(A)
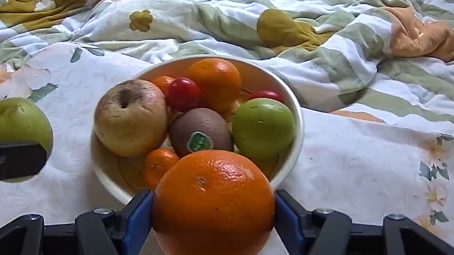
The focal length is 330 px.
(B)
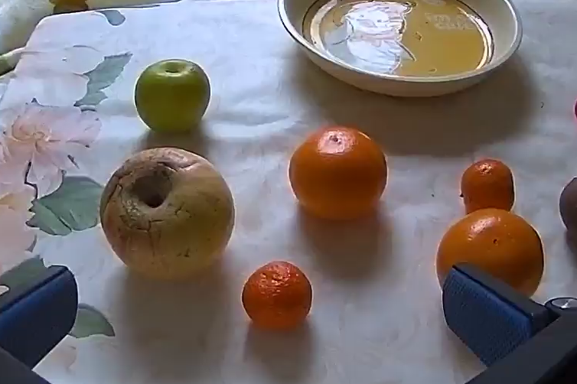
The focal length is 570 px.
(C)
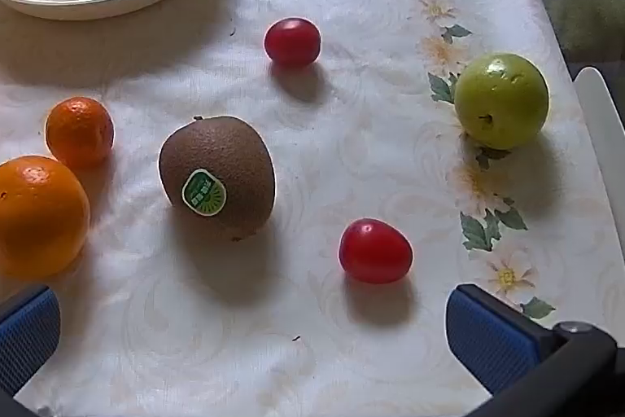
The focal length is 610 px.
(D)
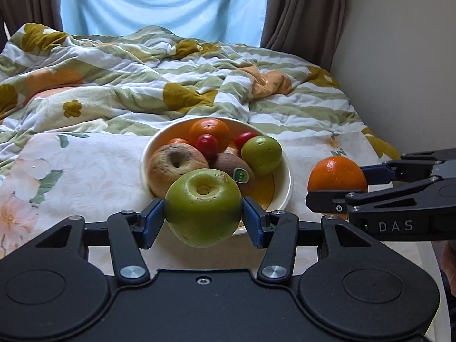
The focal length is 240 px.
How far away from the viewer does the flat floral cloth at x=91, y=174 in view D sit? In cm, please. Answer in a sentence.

The z-distance from the camera to the flat floral cloth at x=91, y=174 in view D is 31 centimetres.

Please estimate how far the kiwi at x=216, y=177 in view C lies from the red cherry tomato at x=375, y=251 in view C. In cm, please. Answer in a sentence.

Measured in 3D, the distance from the kiwi at x=216, y=177 in view C to the red cherry tomato at x=375, y=251 in view C is 8 centimetres.

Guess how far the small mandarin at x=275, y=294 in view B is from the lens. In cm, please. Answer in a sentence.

In camera coordinates, the small mandarin at x=275, y=294 in view B has a depth of 28 centimetres.

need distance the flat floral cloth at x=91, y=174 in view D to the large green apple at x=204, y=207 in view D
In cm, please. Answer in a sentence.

Measured point to point, the flat floral cloth at x=91, y=174 in view D and the large green apple at x=204, y=207 in view D are 24 centimetres apart.

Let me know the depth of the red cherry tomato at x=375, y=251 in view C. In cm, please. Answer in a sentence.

Relative to the camera, the red cherry tomato at x=375, y=251 in view C sits at a depth of 27 centimetres.

